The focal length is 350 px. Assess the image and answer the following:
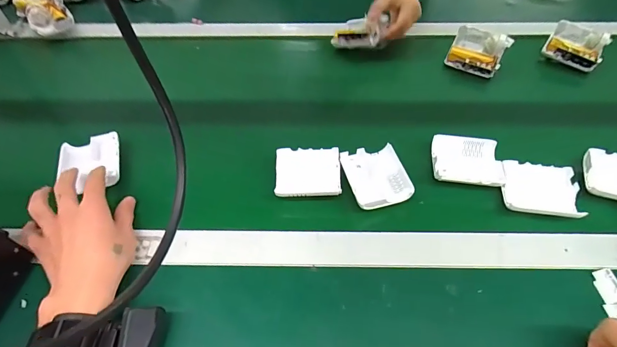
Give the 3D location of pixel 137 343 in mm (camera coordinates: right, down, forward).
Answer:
(-146, 144, 300)

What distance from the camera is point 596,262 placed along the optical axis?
36.0 centimetres

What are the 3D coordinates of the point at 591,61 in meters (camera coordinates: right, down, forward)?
(0.444, -0.175, 0.553)

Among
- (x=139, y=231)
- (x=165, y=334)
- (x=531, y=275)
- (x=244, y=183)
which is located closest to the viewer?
(x=165, y=334)

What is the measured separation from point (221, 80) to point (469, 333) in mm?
571

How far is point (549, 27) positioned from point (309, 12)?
2.233 feet

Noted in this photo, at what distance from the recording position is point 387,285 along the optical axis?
14.26 inches

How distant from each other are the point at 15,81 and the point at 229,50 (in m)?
0.72

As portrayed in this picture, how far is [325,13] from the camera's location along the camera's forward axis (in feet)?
3.58

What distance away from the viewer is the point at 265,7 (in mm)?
1032

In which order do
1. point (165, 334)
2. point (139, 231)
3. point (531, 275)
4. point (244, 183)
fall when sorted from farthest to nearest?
point (244, 183) → point (139, 231) → point (531, 275) → point (165, 334)

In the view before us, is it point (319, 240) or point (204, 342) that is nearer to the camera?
point (204, 342)

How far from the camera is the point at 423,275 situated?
1.207 ft

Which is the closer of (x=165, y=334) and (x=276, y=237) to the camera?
(x=165, y=334)

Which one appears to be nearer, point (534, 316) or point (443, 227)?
point (534, 316)

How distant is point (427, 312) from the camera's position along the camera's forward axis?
347 mm

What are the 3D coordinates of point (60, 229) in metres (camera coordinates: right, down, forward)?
(-0.245, 0.055, 0.348)

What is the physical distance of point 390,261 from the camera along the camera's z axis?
0.38m

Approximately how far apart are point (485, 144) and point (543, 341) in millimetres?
232

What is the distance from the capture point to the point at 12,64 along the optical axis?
94.2cm

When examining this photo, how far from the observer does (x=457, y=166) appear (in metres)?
0.45

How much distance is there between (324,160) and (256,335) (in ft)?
0.70

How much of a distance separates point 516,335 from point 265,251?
0.26m
